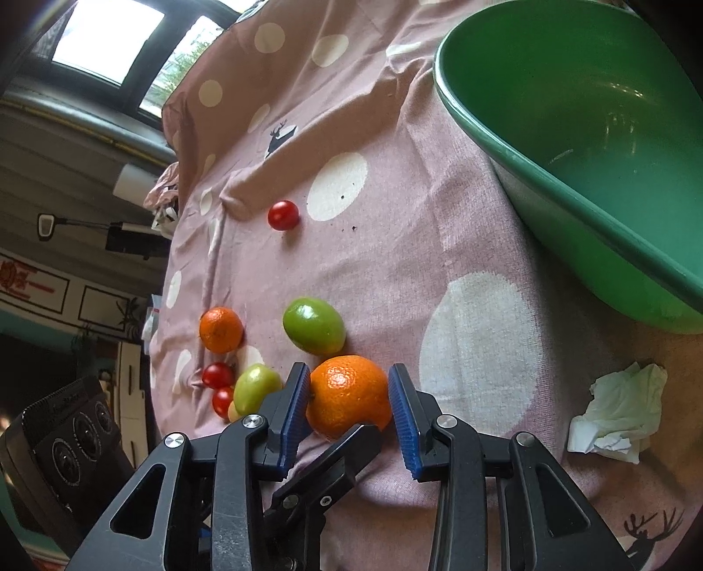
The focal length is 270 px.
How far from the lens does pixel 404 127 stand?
160 millimetres

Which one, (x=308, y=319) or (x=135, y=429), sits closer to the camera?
(x=308, y=319)

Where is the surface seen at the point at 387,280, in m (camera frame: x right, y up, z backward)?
(0.022, 0.012, -0.158)

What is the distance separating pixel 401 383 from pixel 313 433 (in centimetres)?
9.0

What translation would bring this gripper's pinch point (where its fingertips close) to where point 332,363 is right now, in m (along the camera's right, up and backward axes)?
(-0.010, 0.007, 0.000)

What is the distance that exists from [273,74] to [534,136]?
0.492 m

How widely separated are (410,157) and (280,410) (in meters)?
0.170

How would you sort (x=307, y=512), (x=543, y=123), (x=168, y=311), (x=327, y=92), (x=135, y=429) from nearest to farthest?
(x=307, y=512)
(x=543, y=123)
(x=327, y=92)
(x=168, y=311)
(x=135, y=429)

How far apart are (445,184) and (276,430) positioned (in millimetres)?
131

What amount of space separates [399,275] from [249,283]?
6.62 inches

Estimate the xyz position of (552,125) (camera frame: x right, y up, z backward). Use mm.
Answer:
(120, 105, -101)

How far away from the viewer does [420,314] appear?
135 millimetres

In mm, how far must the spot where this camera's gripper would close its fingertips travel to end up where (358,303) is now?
53

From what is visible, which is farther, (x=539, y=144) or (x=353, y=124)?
(x=353, y=124)

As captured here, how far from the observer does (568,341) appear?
0.084m

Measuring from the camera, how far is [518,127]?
10.6 cm

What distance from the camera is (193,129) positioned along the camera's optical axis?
46.9cm

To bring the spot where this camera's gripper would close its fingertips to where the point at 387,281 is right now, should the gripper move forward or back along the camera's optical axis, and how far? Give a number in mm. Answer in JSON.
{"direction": "forward", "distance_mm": 28}

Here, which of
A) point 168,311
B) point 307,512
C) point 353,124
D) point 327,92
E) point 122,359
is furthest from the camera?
point 122,359

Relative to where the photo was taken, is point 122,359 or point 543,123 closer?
point 543,123

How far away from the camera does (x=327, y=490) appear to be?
80 mm

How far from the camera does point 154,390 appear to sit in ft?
1.317

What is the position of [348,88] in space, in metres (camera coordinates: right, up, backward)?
(-0.003, 0.257, -0.253)

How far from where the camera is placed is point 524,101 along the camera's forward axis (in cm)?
10.1

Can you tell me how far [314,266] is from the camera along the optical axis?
0.205 metres

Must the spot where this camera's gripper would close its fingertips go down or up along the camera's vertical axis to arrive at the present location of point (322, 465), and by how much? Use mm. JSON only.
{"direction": "down", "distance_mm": 25}

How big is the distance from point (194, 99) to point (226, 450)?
69.2 cm
